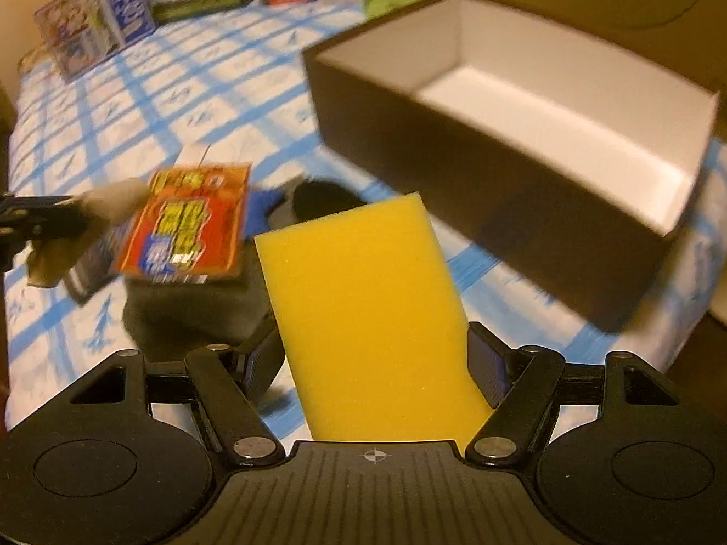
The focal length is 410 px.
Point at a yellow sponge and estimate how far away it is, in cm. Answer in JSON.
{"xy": [361, 290], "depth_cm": 13.7}
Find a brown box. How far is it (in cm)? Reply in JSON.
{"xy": [556, 147], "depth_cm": 40.7}
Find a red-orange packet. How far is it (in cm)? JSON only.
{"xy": [184, 236], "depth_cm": 31.9}
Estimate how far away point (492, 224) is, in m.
0.302
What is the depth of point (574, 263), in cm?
25.4
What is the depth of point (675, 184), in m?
0.352
